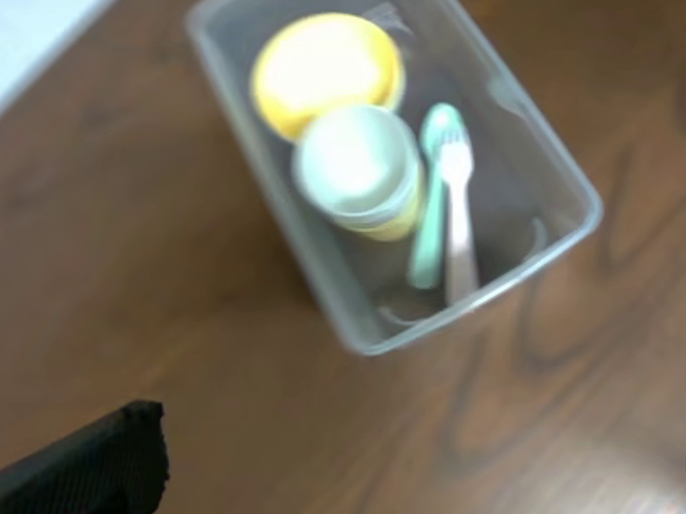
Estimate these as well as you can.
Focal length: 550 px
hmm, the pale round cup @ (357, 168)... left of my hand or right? Left
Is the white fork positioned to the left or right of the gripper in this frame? Right
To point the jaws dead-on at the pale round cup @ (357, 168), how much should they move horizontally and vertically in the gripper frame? Left 4.0 centimeters; down 4.4 centimeters
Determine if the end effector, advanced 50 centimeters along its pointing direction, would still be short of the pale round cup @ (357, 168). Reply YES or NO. NO
